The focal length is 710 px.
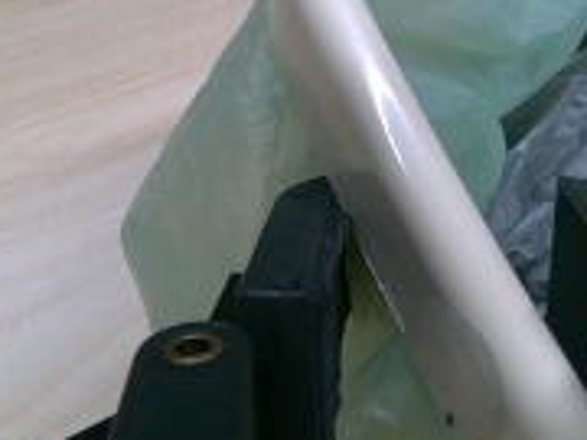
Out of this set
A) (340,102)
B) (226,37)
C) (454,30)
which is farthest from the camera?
(226,37)

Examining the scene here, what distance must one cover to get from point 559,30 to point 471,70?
0.070 feet

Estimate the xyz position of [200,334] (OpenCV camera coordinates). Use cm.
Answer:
(-0.9, 1.2, 7.5)

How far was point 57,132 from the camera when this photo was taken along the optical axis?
248mm

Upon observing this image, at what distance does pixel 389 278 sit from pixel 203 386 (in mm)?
26

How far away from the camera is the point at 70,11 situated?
271 mm

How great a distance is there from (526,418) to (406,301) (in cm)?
1.9

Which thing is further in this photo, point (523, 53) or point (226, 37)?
point (226, 37)

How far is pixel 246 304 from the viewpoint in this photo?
7.6cm

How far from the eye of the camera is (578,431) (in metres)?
0.07

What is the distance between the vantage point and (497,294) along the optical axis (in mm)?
72

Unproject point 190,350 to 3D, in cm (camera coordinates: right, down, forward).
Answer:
(-1.0, 1.3, 7.4)

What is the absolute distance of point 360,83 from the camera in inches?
3.17

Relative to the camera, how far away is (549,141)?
13.1 cm

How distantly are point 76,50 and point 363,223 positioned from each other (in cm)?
20.7

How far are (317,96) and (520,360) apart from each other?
0.127 feet

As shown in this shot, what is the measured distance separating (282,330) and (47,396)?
155 mm

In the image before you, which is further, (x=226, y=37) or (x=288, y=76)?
(x=226, y=37)

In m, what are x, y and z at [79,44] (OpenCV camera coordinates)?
(-0.075, -0.063, 0.265)

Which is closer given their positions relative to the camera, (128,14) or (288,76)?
(288,76)

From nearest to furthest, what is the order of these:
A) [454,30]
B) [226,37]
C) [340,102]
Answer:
[340,102] → [454,30] → [226,37]

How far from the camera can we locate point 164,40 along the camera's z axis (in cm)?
26.9

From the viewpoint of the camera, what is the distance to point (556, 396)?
6.7cm
